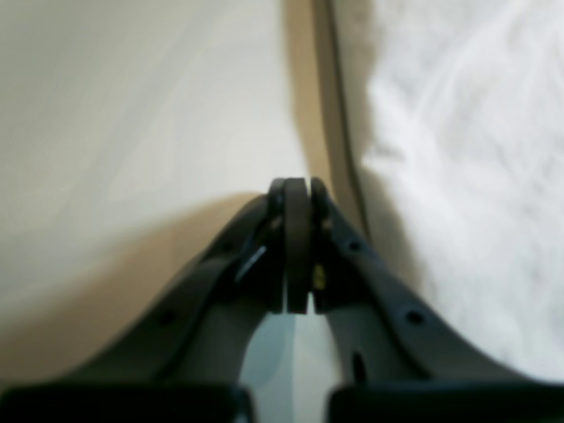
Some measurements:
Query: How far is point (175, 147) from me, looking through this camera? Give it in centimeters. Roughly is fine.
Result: About 12 centimeters.
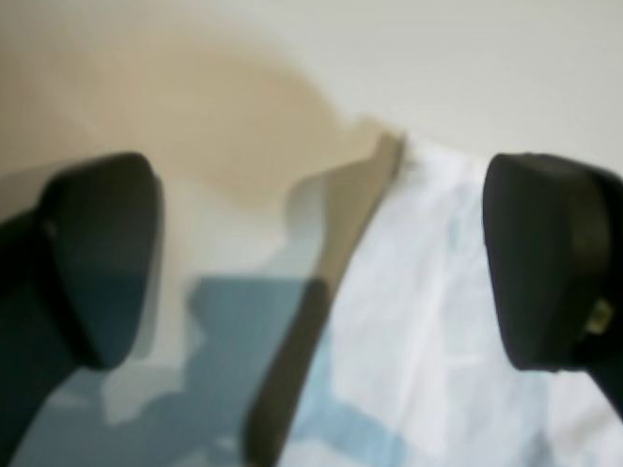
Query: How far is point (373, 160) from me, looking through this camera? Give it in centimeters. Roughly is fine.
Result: About 15 centimeters.
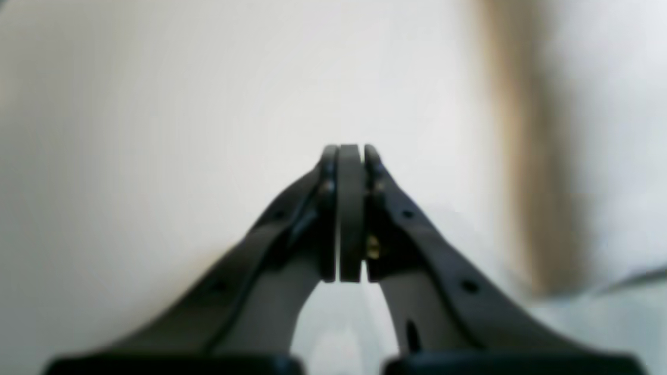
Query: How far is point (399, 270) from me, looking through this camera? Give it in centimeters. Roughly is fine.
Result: About 8 centimeters.
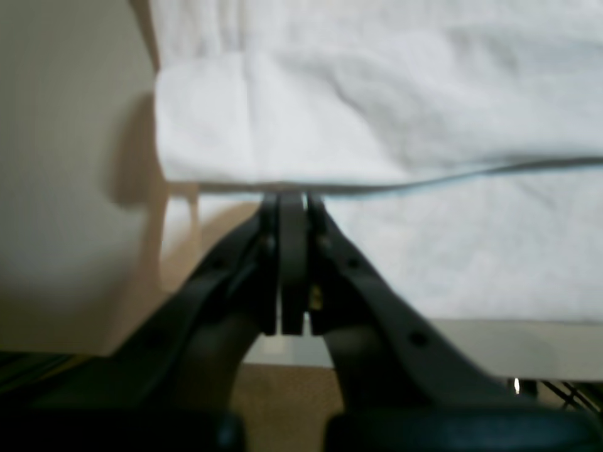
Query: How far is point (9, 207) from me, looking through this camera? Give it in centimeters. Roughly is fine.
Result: About 18 centimeters.
